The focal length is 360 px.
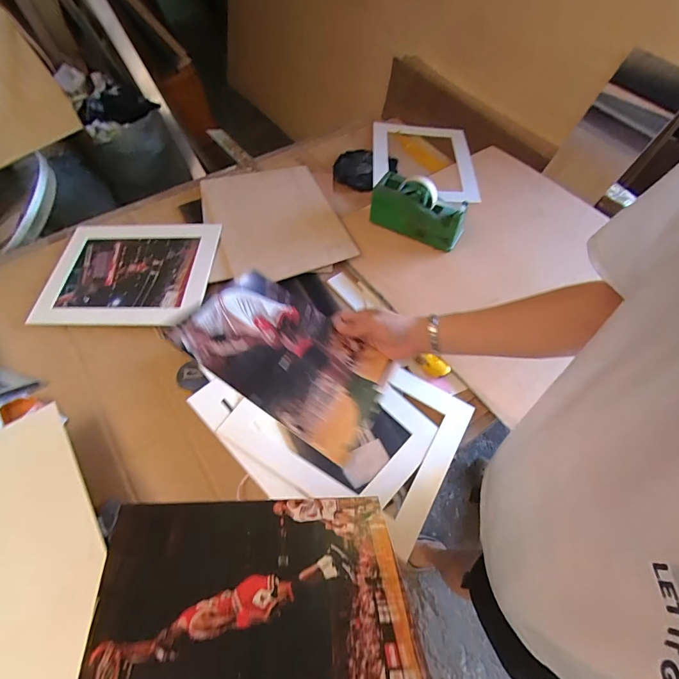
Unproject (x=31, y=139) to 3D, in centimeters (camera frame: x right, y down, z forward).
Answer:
(-106.1, -68.6, 125.3)

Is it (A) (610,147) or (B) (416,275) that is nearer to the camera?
(B) (416,275)

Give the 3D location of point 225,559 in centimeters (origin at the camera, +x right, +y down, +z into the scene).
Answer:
(-10.7, 20.5, 34.0)

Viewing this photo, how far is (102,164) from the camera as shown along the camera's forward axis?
128.1 centimetres

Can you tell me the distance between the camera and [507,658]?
0.55m

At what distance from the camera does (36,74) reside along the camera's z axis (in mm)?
1131

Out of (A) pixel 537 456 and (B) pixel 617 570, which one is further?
(A) pixel 537 456

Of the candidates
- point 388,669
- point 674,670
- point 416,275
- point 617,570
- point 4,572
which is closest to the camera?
point 674,670

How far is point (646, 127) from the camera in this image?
3.356ft

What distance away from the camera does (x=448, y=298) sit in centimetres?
76.1

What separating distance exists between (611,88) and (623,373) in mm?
1188

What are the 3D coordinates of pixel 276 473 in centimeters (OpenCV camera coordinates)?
(-9.7, 20.6, 55.8)

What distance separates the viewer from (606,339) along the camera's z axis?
13.81 inches

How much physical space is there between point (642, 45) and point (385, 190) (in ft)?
2.82

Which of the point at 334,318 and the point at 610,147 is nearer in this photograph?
the point at 334,318

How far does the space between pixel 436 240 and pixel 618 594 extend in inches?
26.02

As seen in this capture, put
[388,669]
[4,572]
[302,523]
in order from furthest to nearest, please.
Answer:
[4,572] → [302,523] → [388,669]

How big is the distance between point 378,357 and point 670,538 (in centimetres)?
35.8

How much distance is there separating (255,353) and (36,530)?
41.3cm

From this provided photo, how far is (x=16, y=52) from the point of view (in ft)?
3.54

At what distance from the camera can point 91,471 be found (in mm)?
573

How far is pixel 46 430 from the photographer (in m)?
0.56

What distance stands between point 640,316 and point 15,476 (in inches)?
31.39
